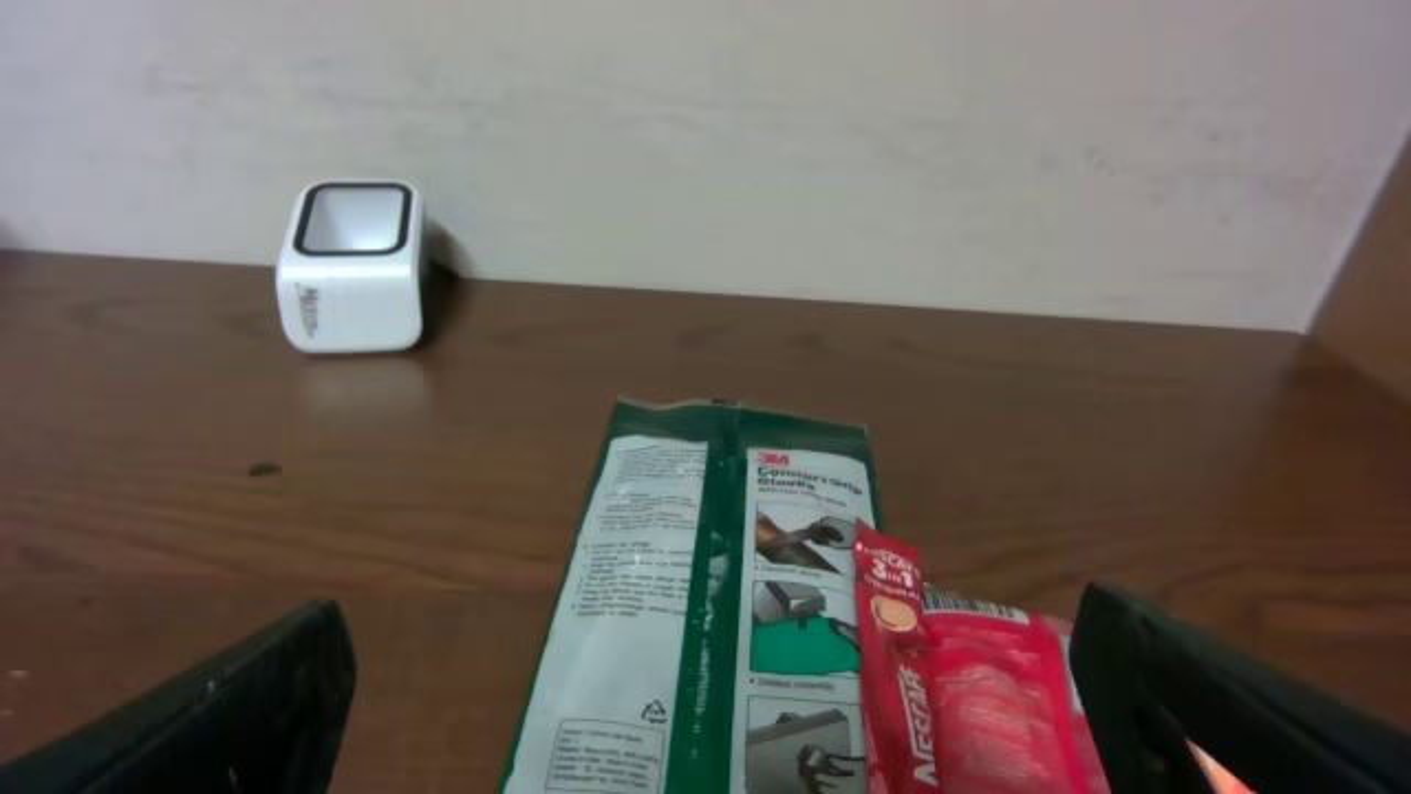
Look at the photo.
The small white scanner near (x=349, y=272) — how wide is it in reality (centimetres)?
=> 9.0 centimetres
